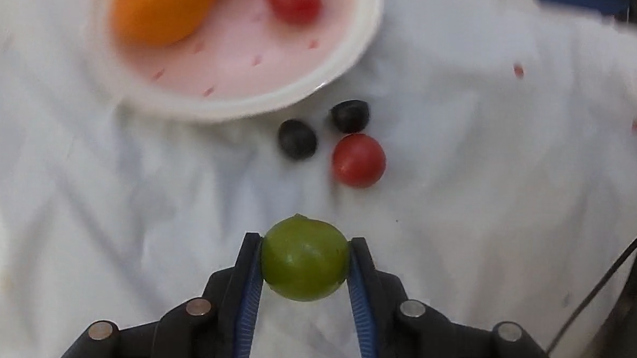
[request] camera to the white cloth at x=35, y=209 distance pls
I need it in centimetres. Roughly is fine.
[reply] Roughly 16 cm.
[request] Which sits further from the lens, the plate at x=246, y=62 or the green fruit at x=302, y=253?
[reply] Probably the plate.
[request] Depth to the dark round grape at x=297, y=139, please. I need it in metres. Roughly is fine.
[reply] It's roughly 0.18 m from the lens.
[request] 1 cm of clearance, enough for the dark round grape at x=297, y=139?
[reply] No.
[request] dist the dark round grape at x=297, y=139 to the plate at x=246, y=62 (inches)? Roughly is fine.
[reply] About 3 in apart.
